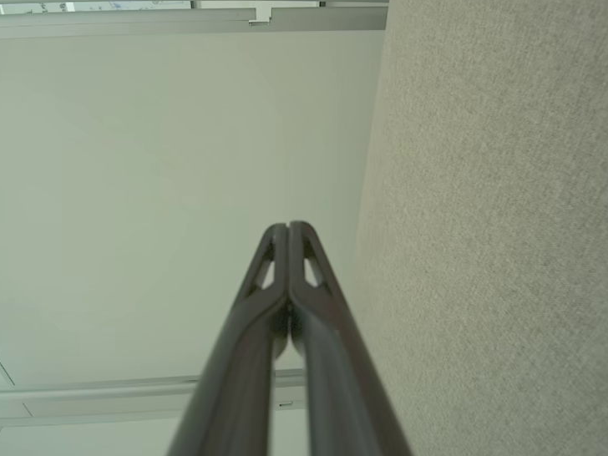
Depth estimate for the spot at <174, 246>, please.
About 93.2 cm.
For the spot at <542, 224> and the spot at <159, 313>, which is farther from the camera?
The spot at <159, 313>.
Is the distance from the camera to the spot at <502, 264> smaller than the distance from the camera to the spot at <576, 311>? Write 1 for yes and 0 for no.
0
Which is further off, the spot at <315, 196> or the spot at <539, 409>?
The spot at <315, 196>.
